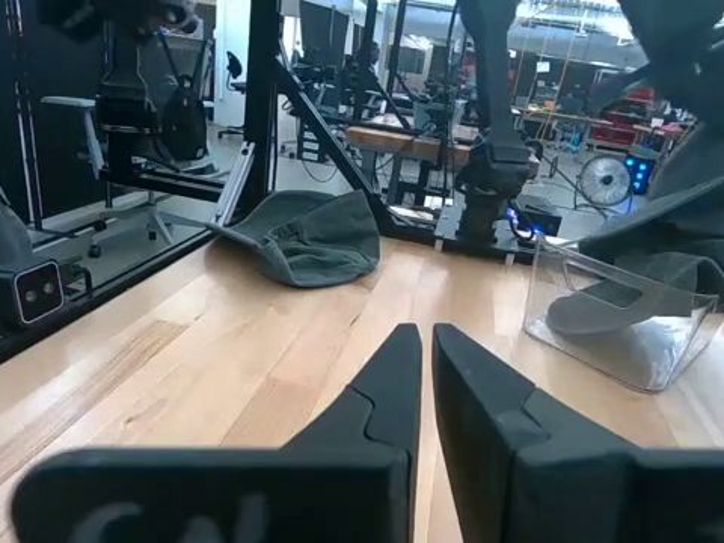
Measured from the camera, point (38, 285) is 0.424 m away.
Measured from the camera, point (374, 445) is 0.058 m away.
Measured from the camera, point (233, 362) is 0.427 m away.
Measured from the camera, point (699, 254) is 0.447 m away.
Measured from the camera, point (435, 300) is 0.614 m away.
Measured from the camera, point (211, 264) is 0.624 m away.
